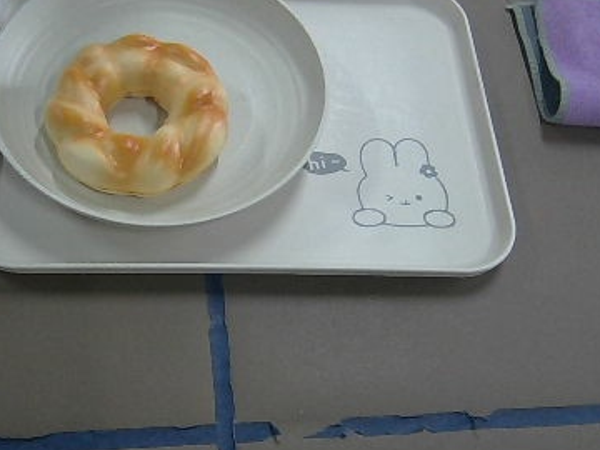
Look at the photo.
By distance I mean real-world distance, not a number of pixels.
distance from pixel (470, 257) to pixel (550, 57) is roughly 16.3 centimeters
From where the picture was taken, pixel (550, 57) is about 52.8 centimeters away.
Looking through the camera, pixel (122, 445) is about 36.7 centimeters away.
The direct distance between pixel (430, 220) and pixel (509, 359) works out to 9.0 centimeters.
